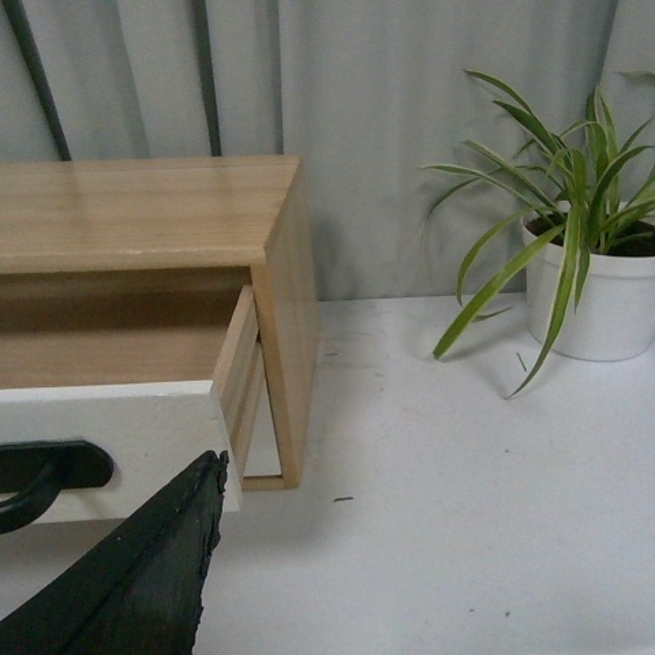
Need to align with the handle: what's my horizontal and vertical correction? [cm]

17 to the left, 11 down

How far must I push the gripper forward so the fingertips line up with the handle? [cm] Just the number.

10

